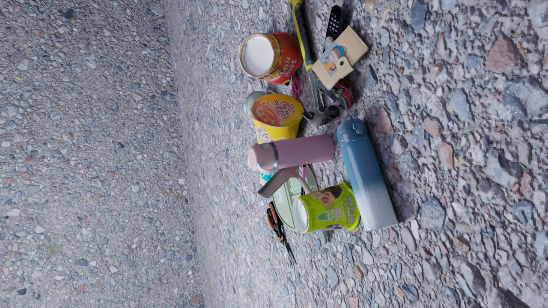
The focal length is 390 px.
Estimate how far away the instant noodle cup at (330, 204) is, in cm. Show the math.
Edge pixels: (292, 208), (358, 209)
Actual span across the view ≈ 14.9 cm
Span in the image = sqrt((358 - 292)^2 + (209 - 208)^2) = 66 px
Distance from the camera = focal length * actual span / span in the image = 390 * 14.9 / 66 = 88.0 cm
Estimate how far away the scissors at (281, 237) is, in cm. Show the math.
Edge pixels: (268, 203), (294, 262)
Actual span across the view ≈ 21.3 cm
Span in the image = sqrt((294 - 268)^2 + (262 - 203)^2) = 64 px
Distance from the camera = focal length * actual span / span in the image = 390 * 21.3 / 64 = 129.8 cm
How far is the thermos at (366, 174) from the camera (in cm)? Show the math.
Edge pixels: (347, 120), (382, 227)
Actual span across the view ≈ 22.1 cm
Span in the image = sqrt((382 - 347)^2 + (227 - 120)^2) = 113 px
Distance from the camera = focal length * actual span / span in the image = 390 * 22.1 / 113 = 76.3 cm
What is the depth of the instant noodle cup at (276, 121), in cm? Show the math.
Edge pixels: (248, 112), (304, 112)
Actual span across the view ≈ 15.0 cm
Span in the image = 304 - 248 = 56 px
Distance from the camera = focal length * actual span / span in the image = 390 * 15.0 / 56 = 104.5 cm
